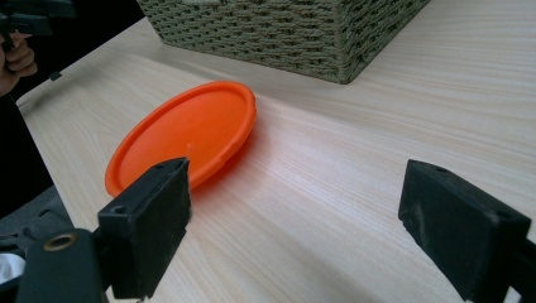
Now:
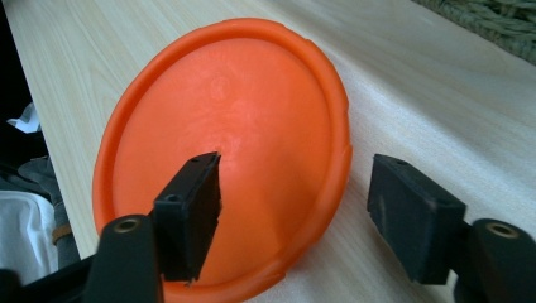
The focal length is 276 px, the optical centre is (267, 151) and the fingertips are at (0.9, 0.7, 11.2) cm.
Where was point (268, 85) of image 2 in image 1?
[222, 111]
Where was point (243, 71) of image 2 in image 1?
[208, 108]
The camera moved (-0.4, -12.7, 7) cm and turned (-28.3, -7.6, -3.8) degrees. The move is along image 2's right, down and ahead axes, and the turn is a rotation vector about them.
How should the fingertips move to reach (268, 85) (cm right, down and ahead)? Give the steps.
Same point in image 1: (222, 111)
Lens distortion: small
Corrected for the turn = (222, 111) rotated by (28.3, 7.6, 3.8) degrees = (262, -54)
Disparity in y = -54 - 85 = -139 px
Pixels from centre = -54 - 151 = -205 px
Depth = (focal length × move down - pixels from centre × move ahead) / disparity = (276 × (-12.7) - (-205) × 7) / (-139) = (-3505.2 - (-1435)) / (-139) = -2070.2 / (-139) = 14.9 cm
Right of the camera = (x - centre x) × depth / focal length = (268 - 267) × 14.9 / 276 = 0.1 cm
Down from the camera = (y - centre y) × depth / focal length = (85 - 151) × 14.9 / 276 = -3.6 cm
Offset = (right, down, depth) - fingertips = (0.1, -3.6, 14.9) - (0.9, 0.7, 11.2) = (-0.8, -4.3, 3.7) cm
If I closed now, would that point be between the fingertips? no
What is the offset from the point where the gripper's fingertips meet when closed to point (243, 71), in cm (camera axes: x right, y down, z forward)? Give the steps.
Same point in image 1: (208, 108)
Lens distortion: small
Corrected for the turn = (208, 108) rotated by (28.3, 7.6, 3.8) degrees = (246, -59)
Disparity in y = -59 - 71 = -130 px
Pixels from centre = -59 - 151 = -210 px
Depth = (focal length × move down - pixels from centre × move ahead) / disparity = (276 × (-12.7) - (-210) × 7) / (-130) = (-3505.2 - (-1470)) / (-130) = -2035.2 / (-130) = 15.7 cm
Right of the camera = (x - centre x) × depth / focal length = (243 - 267) × 15.7 / 276 = -1.4 cm
Down from the camera = (y - centre y) × depth / focal length = (71 - 151) × 15.7 / 276 = -4.6 cm
Offset = (right, down, depth) - fingertips = (-1.4, -4.6, 15.7) - (0.9, 0.7, 11.2) = (-2.3, -5.3, 4.5) cm
If I closed now, would that point be between the fingertips? no
